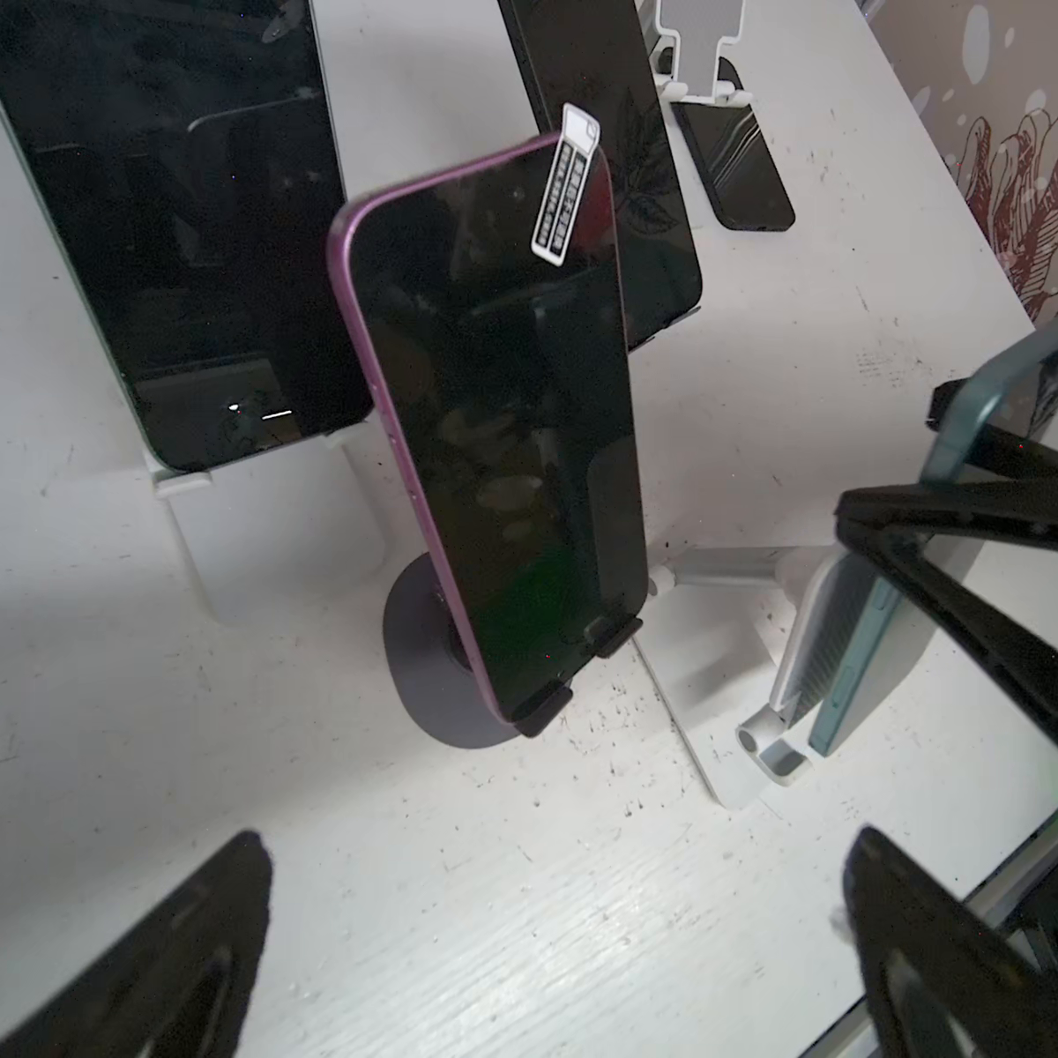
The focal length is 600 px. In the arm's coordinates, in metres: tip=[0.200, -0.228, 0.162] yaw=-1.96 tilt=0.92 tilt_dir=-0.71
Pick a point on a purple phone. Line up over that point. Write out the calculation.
Purple phone: pixel (498, 439)
Going straight down, the gripper lands at: (394, 815)
Gap right in the image ≈ -0.002 m
Gap up in the image ≈ 0.082 m
Image right, in the arm's axes = (cos(yaw), sin(yaw)) = (cos(-1.96), sin(-1.96)) = (-0.379, -0.925)
Image up, in the arm's axes = (-sin(yaw), cos(yaw)) = (0.925, -0.379)
Move = gap right * image right + gap up * image up = -0.002 * (-0.379, -0.925) + 0.082 * (0.925, -0.379) = (0.077, -0.029) m
Target = tip + move = (0.200, -0.228) + (0.077, -0.029) = (0.277, -0.257) m
Distance to move = sqrt(0.077^2 + (-0.029)^2) = 0.082 m
Already lined up (within 0.02 m)? 0.082 >= 0.02, so no
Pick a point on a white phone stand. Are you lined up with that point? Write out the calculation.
White phone stand: pixel (745, 741)
Going straight down, the gripper lands at: (394, 815)
Gap right in the image ≈ 0.131 m
Gap up in the image ≈ 0.023 m
Image right, in the arm's axes = (cos(yaw), sin(yaw)) = (cos(-1.96), sin(-1.96)) = (-0.379, -0.925)
Image up, in the arm's axes = (-sin(yaw), cos(yaw)) = (0.925, -0.379)
Move = gap right * image right + gap up * image up = 0.131 * (-0.379, -0.925) + 0.023 * (0.925, -0.379) = (-0.028, -0.130) m
Target = tip + move = (0.200, -0.228) + (-0.028, -0.130) = (0.172, -0.358) m
Distance to move = sqrt((-0.028)^2 + (-0.130)^2) = 0.133 m
Lined up (within 0.02 m)? 0.133 >= 0.02, so no
